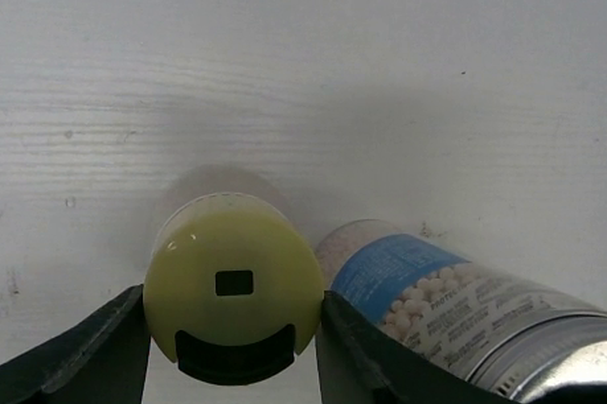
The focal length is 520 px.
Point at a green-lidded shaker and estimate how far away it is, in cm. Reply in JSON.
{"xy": [234, 262], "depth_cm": 12.7}
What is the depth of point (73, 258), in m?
0.225
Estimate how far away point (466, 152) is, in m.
0.239
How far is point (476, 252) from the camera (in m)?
0.248
